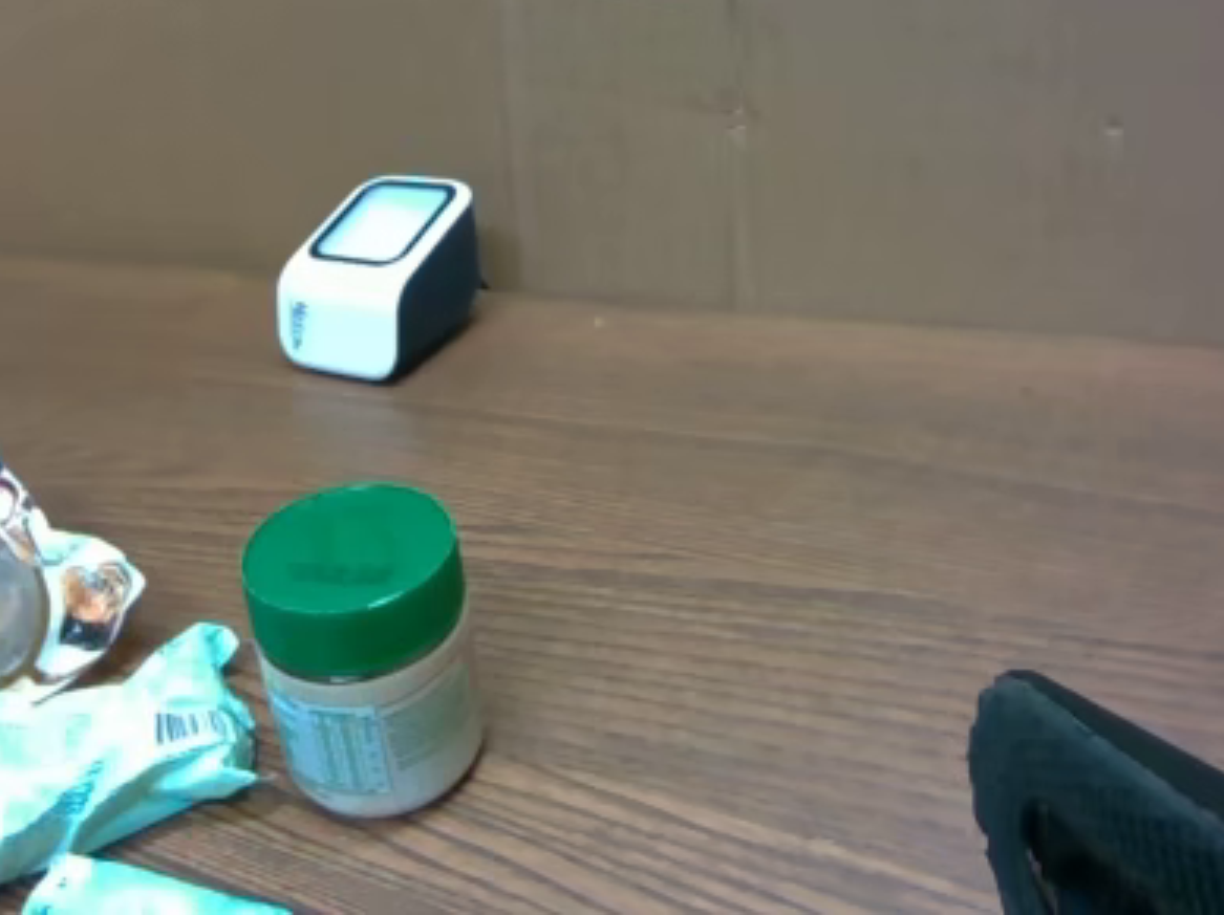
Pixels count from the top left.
length (the green-lidded jar at (x=350, y=558)) = 101 millimetres.
the green-lidded jar at (x=350, y=558) distance from lens = 303 millimetres.
the green-lidded jar at (x=350, y=558) width across = 61 millimetres.
